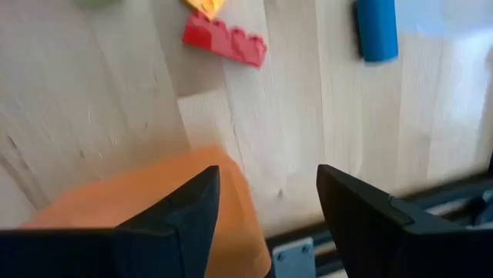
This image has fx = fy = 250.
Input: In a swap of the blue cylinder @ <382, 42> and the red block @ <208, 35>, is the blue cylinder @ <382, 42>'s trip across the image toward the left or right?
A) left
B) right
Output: A) left
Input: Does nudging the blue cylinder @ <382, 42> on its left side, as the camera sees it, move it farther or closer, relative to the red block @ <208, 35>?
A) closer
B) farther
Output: B) farther
